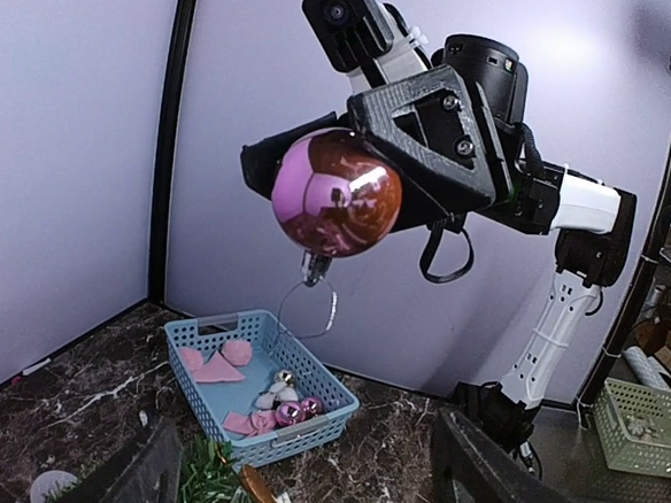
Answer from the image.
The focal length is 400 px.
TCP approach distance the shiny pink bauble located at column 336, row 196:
6.2 centimeters
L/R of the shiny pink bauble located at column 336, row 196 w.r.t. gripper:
Right
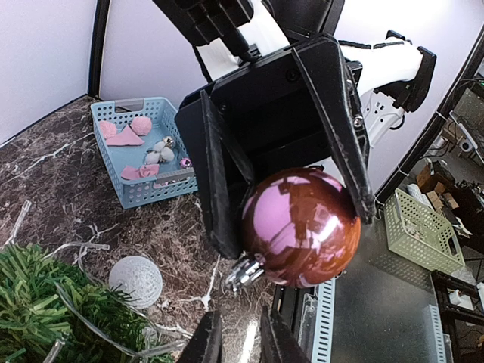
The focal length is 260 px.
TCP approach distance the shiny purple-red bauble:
0.8 centimeters
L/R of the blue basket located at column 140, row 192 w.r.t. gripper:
Left
